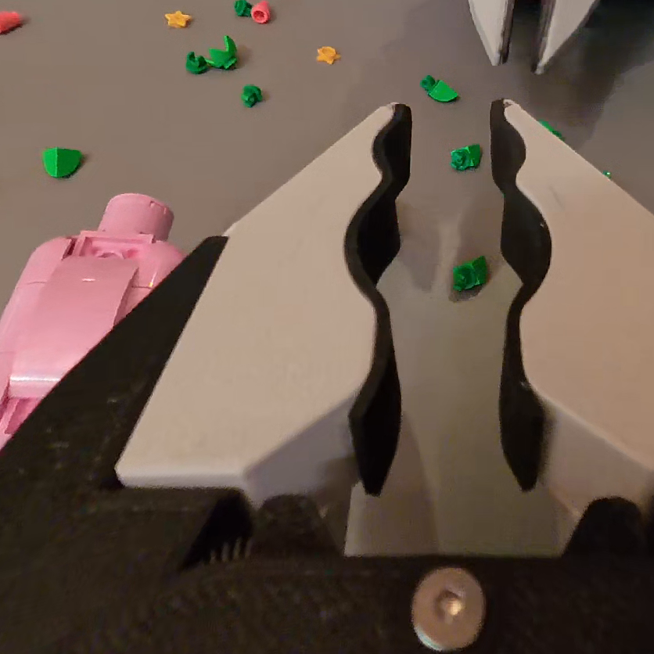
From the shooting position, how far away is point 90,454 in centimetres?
7.7

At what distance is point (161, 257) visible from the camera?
0.154 metres

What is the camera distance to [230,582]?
0.060 metres

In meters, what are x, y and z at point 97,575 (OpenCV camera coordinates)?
(-0.019, 0.020, 0.068)

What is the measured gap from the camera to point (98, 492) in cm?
7.4

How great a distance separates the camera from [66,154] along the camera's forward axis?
0.224 metres

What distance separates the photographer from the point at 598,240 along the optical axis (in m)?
0.088

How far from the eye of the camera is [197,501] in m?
0.071

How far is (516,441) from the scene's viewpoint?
8.1 cm

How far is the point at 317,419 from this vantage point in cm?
7.4
